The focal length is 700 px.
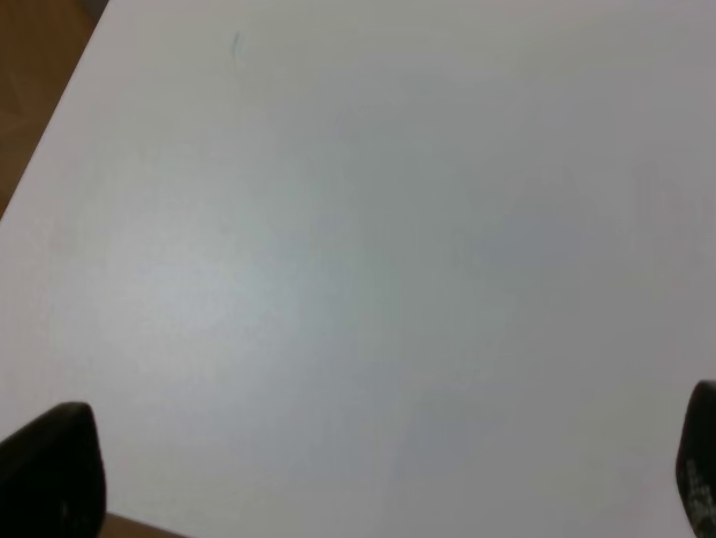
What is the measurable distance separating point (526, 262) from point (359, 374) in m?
0.097

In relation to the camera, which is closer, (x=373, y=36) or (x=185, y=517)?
(x=185, y=517)

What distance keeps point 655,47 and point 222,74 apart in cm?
23.1

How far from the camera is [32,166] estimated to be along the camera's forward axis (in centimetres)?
36.1

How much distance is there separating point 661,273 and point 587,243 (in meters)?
0.036

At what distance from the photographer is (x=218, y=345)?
32.8 centimetres

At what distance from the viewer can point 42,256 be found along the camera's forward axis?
1.131 feet

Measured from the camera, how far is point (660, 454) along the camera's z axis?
0.307m

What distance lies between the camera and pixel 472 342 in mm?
325

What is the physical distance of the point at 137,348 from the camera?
328mm

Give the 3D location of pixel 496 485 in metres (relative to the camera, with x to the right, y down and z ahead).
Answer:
(0.060, 0.093, 0.304)

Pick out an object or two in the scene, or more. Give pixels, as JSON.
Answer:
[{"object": "brown floor strip", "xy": [24, 73]}]

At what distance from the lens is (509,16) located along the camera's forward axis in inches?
15.09

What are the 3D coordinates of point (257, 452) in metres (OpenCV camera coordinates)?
(-0.045, 0.081, 0.311)

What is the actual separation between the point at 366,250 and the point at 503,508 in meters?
0.131

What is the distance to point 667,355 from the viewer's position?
32.1cm
